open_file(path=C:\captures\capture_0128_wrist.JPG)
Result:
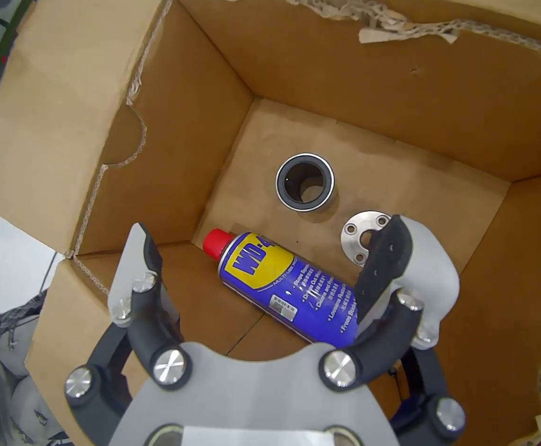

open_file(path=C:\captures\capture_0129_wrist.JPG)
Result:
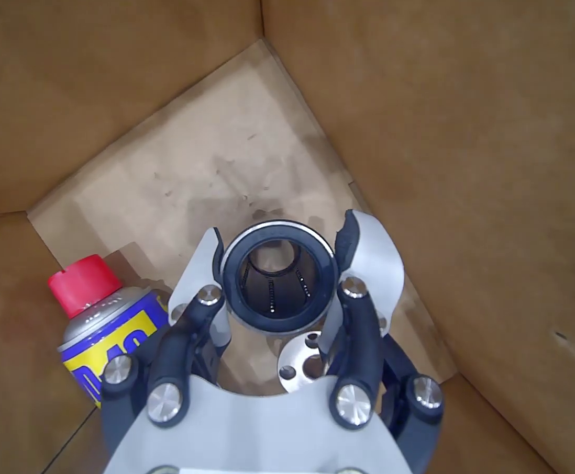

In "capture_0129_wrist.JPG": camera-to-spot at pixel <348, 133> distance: 132 mm
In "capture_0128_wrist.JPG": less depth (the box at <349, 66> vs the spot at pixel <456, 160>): the box at <349, 66>
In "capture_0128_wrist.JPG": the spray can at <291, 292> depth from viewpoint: 206 mm
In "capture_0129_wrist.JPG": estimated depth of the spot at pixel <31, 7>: 62 mm
